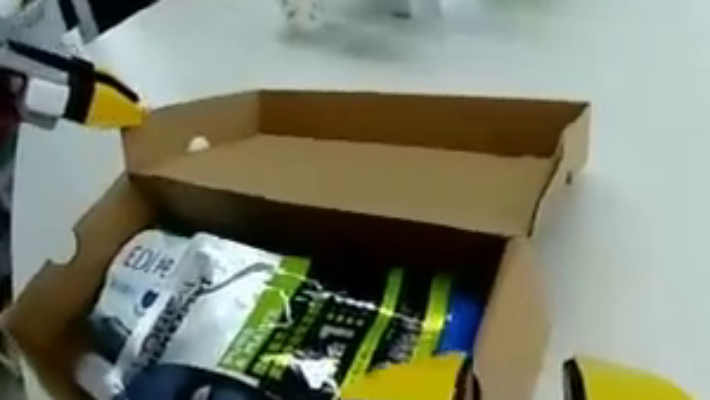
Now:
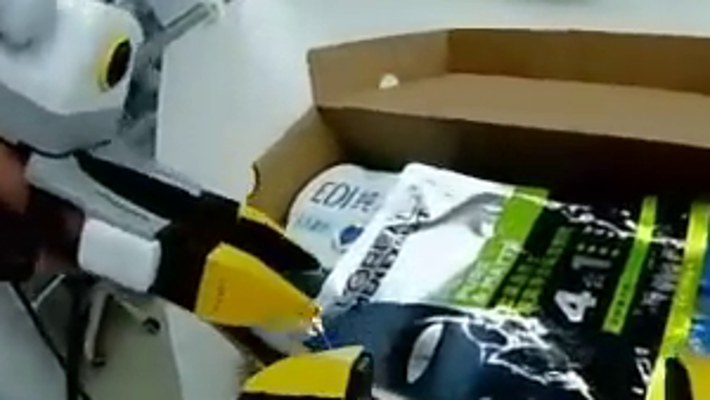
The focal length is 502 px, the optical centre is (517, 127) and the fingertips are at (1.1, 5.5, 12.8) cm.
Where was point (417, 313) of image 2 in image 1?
[193, 375]
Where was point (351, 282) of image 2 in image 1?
[145, 345]
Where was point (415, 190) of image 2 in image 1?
[201, 258]
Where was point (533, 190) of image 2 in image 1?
[298, 261]
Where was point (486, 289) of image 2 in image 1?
[247, 355]
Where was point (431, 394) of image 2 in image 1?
out of view
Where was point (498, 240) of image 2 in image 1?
[262, 308]
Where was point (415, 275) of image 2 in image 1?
[194, 340]
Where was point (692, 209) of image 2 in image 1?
[433, 281]
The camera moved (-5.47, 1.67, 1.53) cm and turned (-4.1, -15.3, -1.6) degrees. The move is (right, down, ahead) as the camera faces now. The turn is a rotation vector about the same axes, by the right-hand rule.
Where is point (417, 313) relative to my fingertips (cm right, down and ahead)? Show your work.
Match in image 1: (193, 375)
Lens distortion: too large to triangulate
Depth ≈ 18.8 cm
Right of the camera ≈ -4.0 cm
Down from the camera ≈ 7.4 cm
From the fingertips = (right, down, depth) - fingertips = (-4.0, 7.4, 18.8) - (1.1, 5.5, 12.8) = (-5.1, 1.9, 6.0) cm
Is that point where the fingertips would close? no
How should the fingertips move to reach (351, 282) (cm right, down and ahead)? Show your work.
Match in image 1: (145, 345)
Lens distortion: too large to triangulate
Depth ≈ 21.1 cm
Right of the camera ≈ -7.6 cm
Down from the camera ≈ 7.1 cm
From the fingertips = (right, down, depth) - fingertips = (-7.6, 7.1, 21.1) - (1.1, 5.5, 12.8) = (-8.7, 1.6, 8.3) cm
Is that point where the fingertips would close? no
